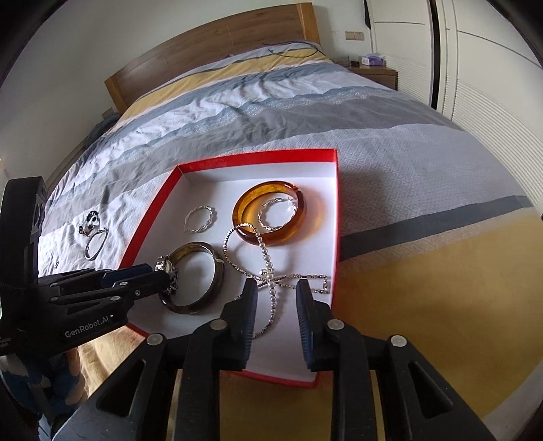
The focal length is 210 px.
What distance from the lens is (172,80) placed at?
1022mm

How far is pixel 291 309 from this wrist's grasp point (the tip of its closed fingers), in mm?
35

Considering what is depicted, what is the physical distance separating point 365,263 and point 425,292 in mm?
56

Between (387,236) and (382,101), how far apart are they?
0.35m

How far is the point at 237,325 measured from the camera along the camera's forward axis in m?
0.08

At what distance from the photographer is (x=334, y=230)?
0.18m

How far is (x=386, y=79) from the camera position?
106.0 cm

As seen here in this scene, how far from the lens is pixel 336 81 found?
0.50 meters

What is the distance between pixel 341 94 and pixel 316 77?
0.955 ft

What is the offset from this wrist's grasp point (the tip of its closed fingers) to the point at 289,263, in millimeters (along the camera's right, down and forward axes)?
(10, -9, 47)

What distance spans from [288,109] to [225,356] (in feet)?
1.40

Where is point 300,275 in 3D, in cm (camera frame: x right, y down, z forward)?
(2.0, 3.6, 16.7)

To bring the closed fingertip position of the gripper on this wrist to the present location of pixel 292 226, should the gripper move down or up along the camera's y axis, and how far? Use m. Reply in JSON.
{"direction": "up", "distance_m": 0.040}

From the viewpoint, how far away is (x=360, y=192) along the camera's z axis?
0.20m

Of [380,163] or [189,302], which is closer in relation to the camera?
[189,302]

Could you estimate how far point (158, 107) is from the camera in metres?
0.91

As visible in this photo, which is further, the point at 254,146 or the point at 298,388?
the point at 254,146

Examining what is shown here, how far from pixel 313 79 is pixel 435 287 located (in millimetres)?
721

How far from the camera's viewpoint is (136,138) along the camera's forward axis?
1.911 ft

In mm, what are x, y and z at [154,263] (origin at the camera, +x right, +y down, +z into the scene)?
(-138, 37, 209)

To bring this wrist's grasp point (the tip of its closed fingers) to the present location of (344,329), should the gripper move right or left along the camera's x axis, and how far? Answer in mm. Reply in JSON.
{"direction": "right", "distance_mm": 26}

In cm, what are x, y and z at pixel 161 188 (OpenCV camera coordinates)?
(-14.0, -5.2, 22.7)

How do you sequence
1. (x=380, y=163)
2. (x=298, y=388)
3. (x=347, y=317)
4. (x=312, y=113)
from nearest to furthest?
(x=298, y=388) < (x=347, y=317) < (x=380, y=163) < (x=312, y=113)

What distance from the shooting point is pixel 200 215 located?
0.767ft

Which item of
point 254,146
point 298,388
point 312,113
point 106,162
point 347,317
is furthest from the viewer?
point 106,162

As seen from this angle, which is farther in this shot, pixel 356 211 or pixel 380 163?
pixel 380 163

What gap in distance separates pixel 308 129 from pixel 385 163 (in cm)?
13.5
